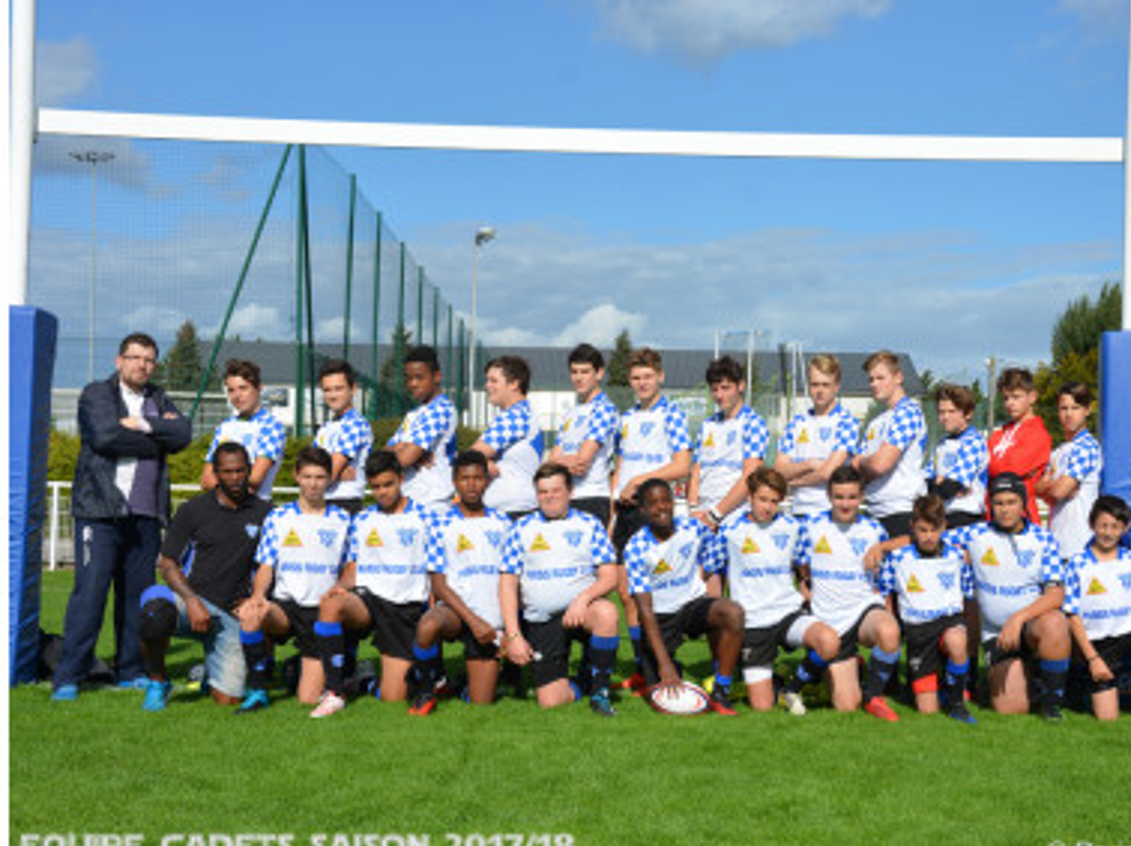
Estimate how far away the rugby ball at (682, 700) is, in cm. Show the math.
Endpoints: (649, 698), (708, 698)
Actual span ~ 26.8 cm
Span in the image = 708 - 649 = 59 px
Focal length ~ 1140 px
Depth = focal length * actual span / span in the image = 1140 * 26.8 / 59 = 517.8 cm
